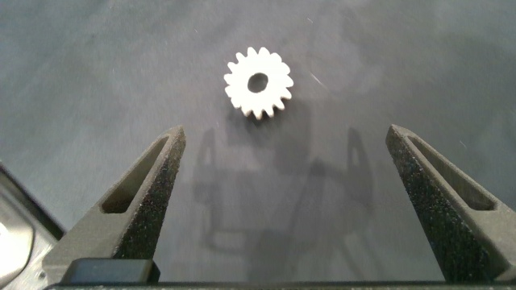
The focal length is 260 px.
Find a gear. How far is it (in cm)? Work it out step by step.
Position in the image: (259, 80)
Opposite edges: (230, 98), (288, 66)
Size in the image = √((288 − 230)² + (98 − 66)²) = 66 px
True size ≈ 4.1 cm
Distance from the camera = focal length × true size / size in the image = 260 × 4.1 / 66 = 16.2 cm
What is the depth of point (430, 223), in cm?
9.2
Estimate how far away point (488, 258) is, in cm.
6.6
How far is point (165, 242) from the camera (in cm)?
20.9
